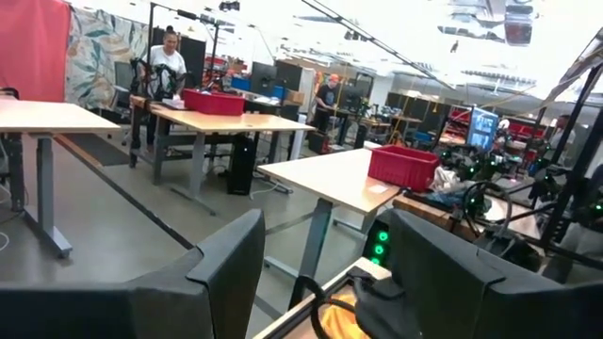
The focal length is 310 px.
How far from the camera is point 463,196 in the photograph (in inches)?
71.69

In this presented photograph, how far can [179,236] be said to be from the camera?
2498 millimetres

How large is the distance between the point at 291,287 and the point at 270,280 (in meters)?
0.16

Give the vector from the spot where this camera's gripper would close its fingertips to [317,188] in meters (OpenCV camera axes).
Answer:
(0.067, 0.077, 1.631)

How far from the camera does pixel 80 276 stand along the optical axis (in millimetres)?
1854

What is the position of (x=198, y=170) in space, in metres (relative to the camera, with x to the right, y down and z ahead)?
(-1.097, -0.011, 3.179)

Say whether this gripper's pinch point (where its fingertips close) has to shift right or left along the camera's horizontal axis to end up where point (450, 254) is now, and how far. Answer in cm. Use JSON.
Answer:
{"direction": "right", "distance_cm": 2.5}

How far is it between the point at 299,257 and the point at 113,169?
2476 mm

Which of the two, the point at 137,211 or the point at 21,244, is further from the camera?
the point at 137,211

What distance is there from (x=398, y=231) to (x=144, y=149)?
13.852 ft

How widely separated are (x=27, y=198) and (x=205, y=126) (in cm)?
148.3

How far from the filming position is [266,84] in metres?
4.74

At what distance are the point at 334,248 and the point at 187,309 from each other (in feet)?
9.66

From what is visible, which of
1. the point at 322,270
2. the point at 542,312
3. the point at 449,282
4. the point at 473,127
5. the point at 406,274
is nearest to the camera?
the point at 542,312

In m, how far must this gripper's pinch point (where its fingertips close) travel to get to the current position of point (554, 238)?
1.99

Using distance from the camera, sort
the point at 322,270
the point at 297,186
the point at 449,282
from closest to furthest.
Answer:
the point at 449,282 < the point at 297,186 < the point at 322,270

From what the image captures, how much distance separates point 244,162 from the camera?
11.765 ft

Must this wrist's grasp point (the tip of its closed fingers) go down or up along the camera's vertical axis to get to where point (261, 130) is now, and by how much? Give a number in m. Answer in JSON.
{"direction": "up", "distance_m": 0.450}

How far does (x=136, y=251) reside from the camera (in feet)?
7.21

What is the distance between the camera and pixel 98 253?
2084 mm

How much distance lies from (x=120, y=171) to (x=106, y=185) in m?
0.44

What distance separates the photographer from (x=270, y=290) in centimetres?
212.6

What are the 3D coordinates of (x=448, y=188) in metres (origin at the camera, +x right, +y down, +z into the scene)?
(0.897, 0.105, 1.886)

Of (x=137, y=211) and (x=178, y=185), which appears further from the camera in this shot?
(x=178, y=185)

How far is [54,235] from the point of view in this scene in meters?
2.03

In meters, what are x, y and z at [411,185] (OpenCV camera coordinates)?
(0.730, 0.095, 2.064)

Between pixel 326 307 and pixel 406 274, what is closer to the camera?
pixel 406 274
